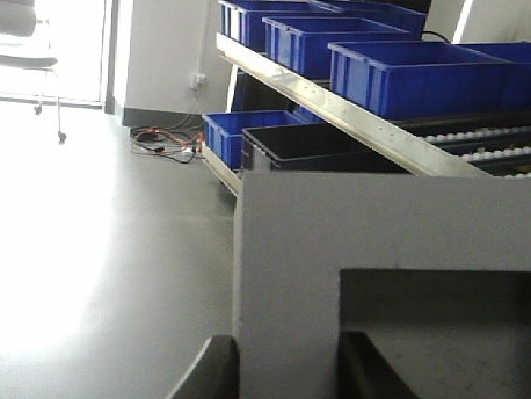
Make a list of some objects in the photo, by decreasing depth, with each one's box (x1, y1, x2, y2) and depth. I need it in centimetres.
- blue plastic bin: [203, 110, 304, 169], 265.6 cm
- black plastic bin: [242, 123, 407, 173], 245.9 cm
- blue plastic bin: [219, 0, 335, 52], 241.9 cm
- blue plastic bin: [263, 17, 409, 79], 199.9 cm
- blue plastic bin: [329, 42, 508, 119], 160.2 cm

